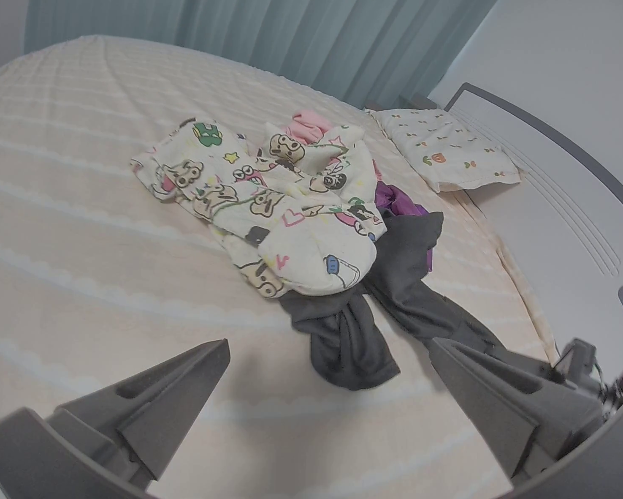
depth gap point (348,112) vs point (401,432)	679 mm
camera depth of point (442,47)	906 mm
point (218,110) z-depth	408 mm
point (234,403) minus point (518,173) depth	-399 mm
